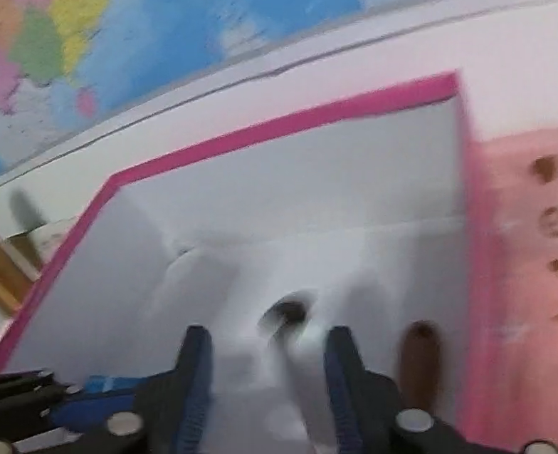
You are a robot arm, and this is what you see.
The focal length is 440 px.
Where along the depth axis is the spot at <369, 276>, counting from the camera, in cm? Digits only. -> 28.0
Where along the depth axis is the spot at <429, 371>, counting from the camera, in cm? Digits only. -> 20.1
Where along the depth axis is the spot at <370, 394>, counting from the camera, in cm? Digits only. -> 8.6
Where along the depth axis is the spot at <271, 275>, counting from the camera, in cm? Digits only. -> 32.7
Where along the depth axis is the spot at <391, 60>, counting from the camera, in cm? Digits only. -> 24.9
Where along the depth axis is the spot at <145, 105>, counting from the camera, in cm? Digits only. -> 34.7
